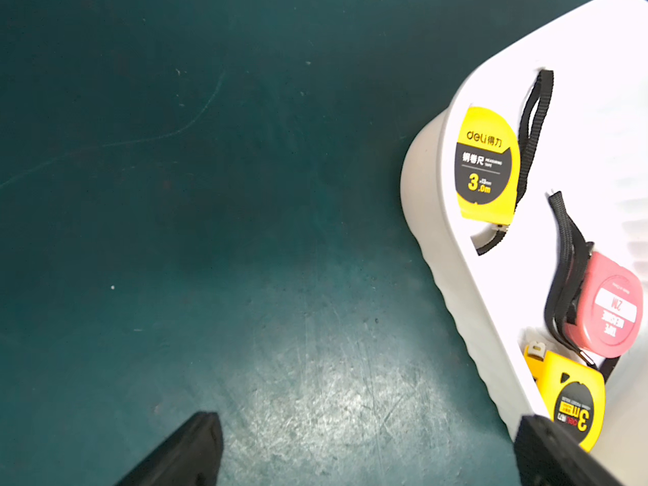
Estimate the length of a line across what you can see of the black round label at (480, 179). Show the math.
True size ≈ 2.6 cm
Opposite edges: (478, 204), (484, 149)
Apparent size = √((484 - 478)² + (204 - 149)²) = 55 px
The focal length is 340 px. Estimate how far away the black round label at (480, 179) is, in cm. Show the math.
Distance from the camera = focal length · true size / apparent size = 340 · 2.6 / 55 = 16.1 cm
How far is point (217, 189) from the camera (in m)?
0.16
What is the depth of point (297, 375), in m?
0.17
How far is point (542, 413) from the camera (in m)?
0.14
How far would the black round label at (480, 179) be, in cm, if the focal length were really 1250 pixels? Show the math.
Distance from the camera = focal length · true size / apparent size = 1250 · 2.6 / 55 = 59.1 cm
